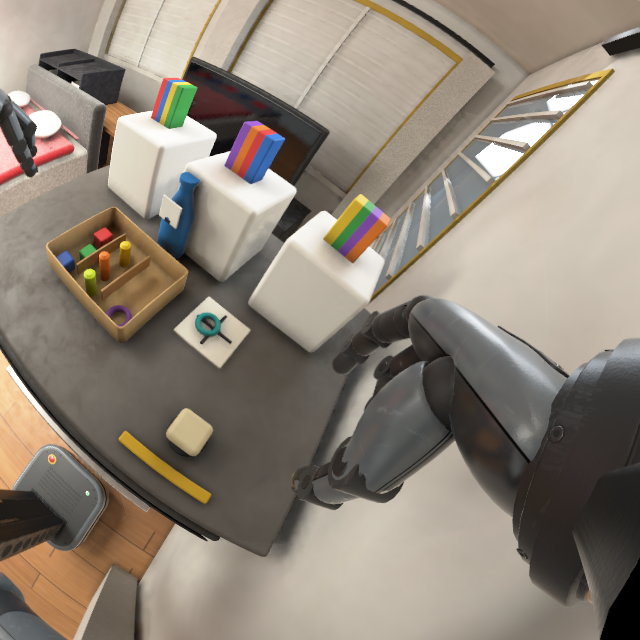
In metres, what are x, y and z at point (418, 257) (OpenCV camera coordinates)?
(0.291, -0.184, 0.801)

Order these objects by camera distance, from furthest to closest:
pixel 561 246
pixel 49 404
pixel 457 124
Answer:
pixel 457 124
pixel 49 404
pixel 561 246

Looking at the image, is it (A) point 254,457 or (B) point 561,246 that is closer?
(B) point 561,246

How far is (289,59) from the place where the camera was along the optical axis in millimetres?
1586

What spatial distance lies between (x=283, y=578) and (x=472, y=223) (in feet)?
2.61

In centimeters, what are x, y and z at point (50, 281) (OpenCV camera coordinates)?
(-44.7, -6.4, 32.4)

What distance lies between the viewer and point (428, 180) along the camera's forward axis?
1.80 m

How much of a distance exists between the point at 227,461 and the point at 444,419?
0.38 m

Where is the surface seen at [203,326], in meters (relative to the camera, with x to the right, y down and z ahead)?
(-0.195, 0.011, 0.454)

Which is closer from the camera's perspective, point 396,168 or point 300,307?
point 300,307

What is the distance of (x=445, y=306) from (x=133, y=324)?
0.41 metres

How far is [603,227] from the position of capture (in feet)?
0.68

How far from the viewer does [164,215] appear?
0.41 m

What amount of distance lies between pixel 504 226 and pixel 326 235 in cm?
34.2

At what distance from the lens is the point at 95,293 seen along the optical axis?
362 mm

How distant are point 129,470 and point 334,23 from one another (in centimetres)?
261.2

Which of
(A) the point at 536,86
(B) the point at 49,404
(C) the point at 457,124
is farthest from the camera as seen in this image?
(C) the point at 457,124

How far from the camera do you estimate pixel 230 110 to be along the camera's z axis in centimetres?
152.5

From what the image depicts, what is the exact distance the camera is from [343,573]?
227mm

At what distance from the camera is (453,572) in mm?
144

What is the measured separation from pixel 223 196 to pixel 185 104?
0.24 metres

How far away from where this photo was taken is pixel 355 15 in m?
1.22
